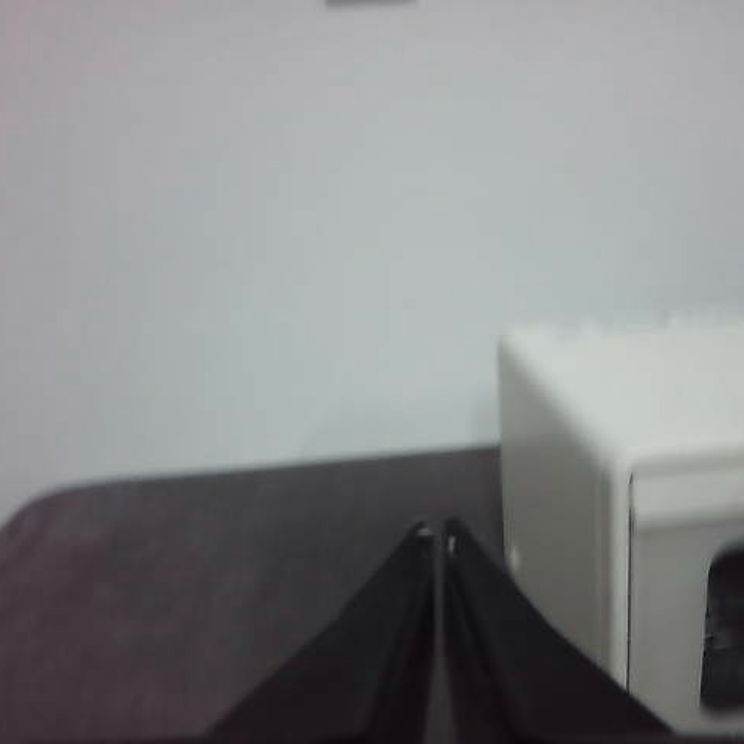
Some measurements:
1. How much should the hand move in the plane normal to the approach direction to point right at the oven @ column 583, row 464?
right by 2.4in, then down by 2.7in
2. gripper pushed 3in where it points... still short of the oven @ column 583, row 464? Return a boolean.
true
